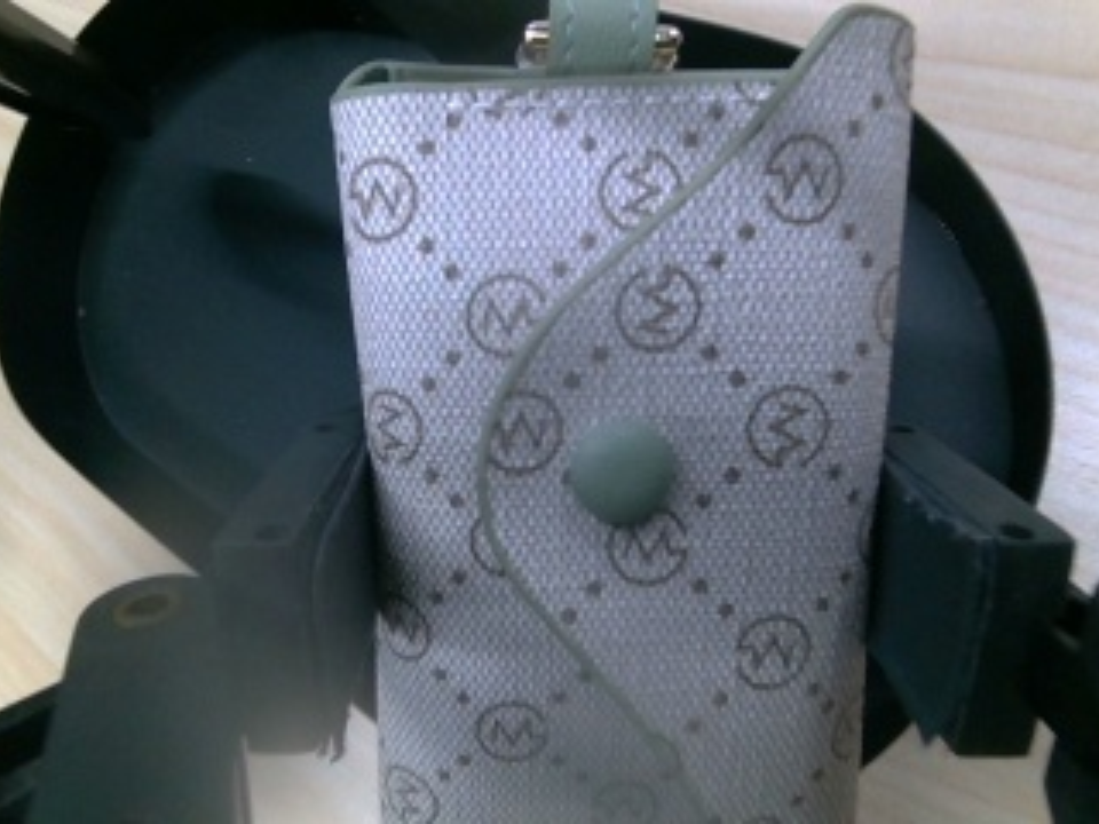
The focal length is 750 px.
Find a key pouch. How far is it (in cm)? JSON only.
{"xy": [630, 448], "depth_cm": 7.2}
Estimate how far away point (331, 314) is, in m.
0.208
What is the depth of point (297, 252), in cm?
21.7
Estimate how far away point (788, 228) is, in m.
0.068
